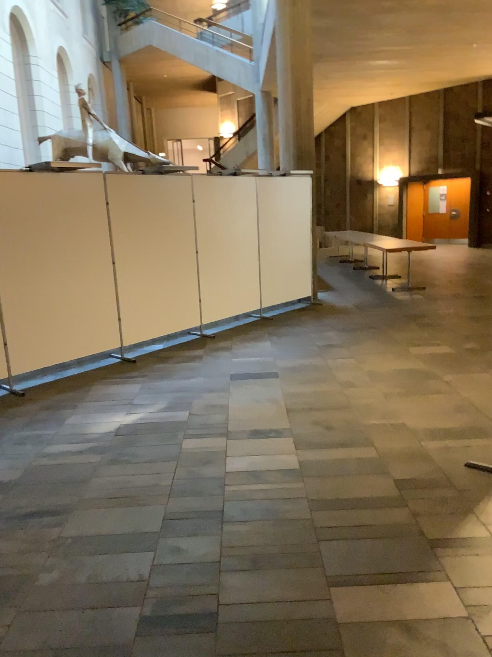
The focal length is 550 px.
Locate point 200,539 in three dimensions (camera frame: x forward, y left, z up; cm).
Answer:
(260, 21, -104)

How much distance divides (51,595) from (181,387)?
2658 mm

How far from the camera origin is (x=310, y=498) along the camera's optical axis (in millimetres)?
2912

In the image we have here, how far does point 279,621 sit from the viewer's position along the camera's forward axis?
206 cm

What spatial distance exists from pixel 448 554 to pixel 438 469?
2.62 ft

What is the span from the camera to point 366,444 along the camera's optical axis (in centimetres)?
353

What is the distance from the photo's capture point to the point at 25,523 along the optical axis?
2809 millimetres

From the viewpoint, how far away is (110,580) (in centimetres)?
233

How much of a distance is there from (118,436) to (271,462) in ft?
3.79

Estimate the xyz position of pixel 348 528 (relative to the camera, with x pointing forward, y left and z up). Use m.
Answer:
(2.62, -0.50, -0.99)

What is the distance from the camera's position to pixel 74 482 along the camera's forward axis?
10.5 feet

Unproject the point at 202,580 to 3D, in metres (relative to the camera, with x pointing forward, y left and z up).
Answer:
(2.31, 0.18, -1.09)

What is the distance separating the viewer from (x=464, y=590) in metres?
2.18

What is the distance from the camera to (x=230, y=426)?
13.0 feet

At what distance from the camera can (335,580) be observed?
89.2 inches
